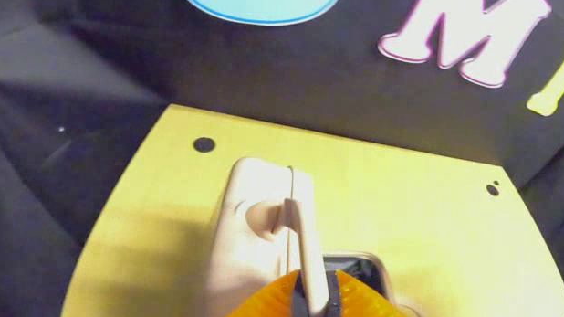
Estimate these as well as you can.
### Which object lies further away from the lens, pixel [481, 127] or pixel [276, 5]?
Pixel [481, 127].

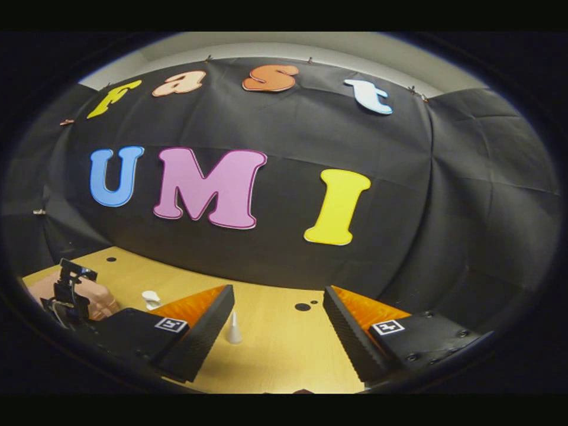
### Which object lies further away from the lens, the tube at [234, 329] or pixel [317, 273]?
Pixel [317, 273].

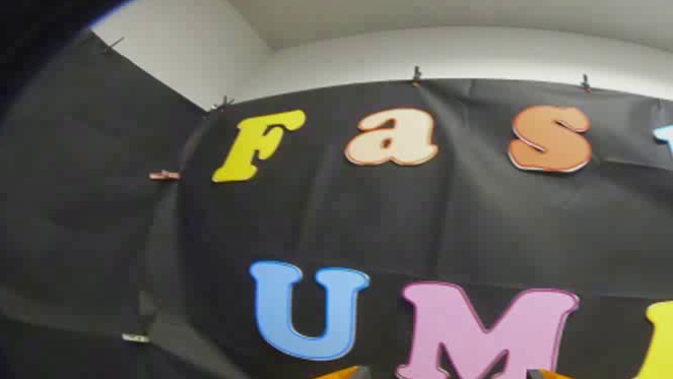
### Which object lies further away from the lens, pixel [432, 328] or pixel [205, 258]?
Pixel [205, 258].

